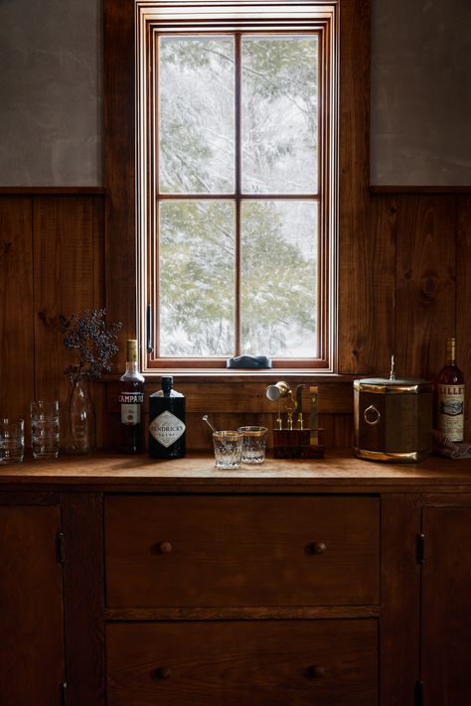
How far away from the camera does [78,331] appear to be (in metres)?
2.05

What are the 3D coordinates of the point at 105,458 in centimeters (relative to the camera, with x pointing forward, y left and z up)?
(198, 44, -36)

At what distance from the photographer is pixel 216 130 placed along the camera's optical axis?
2283 millimetres

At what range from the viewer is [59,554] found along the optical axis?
68.6 inches

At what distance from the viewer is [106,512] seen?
5.70 ft

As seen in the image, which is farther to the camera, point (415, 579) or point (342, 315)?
point (342, 315)

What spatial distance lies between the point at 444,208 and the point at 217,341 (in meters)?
0.99

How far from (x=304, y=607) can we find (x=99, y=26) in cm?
211

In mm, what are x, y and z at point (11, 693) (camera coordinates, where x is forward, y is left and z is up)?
(1767, 680, -1034)

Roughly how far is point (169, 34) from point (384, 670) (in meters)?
2.36

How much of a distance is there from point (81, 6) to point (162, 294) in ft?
3.56

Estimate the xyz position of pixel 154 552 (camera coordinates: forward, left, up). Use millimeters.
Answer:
(1728, 240, -593)

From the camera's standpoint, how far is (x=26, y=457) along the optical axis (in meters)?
2.01

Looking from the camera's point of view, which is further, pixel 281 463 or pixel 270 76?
pixel 270 76

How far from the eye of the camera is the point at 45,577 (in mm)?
1749

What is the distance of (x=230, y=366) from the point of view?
7.35 ft

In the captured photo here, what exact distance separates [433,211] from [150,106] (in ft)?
3.79

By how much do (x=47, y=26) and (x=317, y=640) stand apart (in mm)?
2285

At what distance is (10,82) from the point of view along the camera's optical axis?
2.14 m

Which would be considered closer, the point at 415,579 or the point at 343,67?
the point at 415,579

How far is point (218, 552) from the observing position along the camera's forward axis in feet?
5.63
